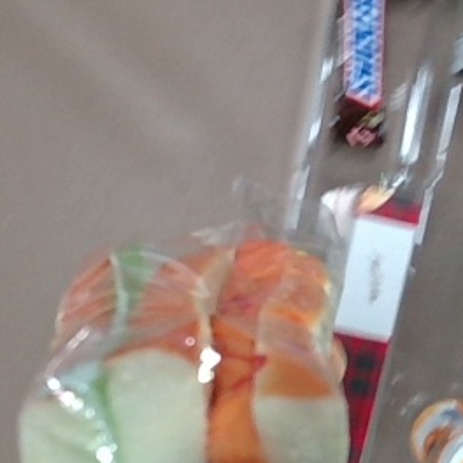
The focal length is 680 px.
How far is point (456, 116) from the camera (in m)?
0.528
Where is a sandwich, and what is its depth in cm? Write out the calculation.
Pixel: (188, 448)
Edges: (18, 446), (348, 446)
Span in pixels = 348 − 18 = 330 px
Physical span ≈ 4.7 cm
Distance from the camera = focal length × physical span / span in pixels = 680 × 4.7 / 330 = 9.7 cm
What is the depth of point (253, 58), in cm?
52.9
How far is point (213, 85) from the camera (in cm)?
53.0
